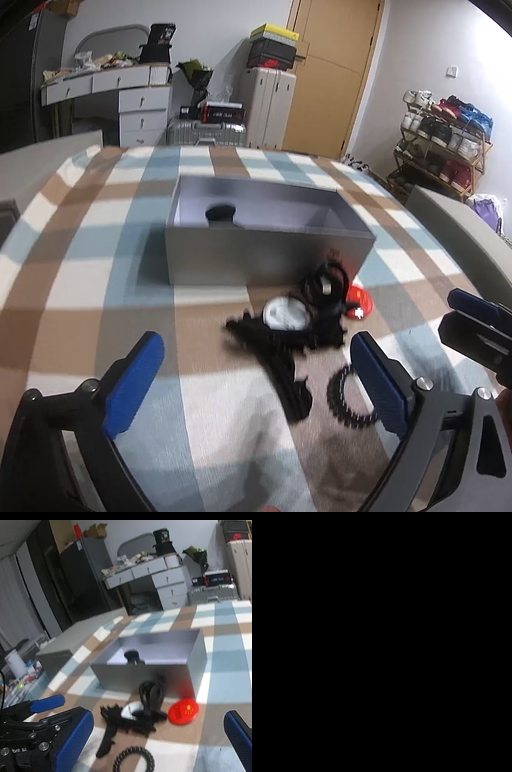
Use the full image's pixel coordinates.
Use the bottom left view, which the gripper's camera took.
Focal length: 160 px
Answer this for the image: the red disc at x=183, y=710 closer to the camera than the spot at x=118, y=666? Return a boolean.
true
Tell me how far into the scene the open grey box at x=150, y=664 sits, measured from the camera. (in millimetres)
204
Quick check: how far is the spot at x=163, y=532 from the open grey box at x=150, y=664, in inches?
67.9
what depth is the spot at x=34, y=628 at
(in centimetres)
313.1
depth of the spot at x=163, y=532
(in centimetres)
136.7
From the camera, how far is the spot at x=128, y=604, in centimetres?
220.3
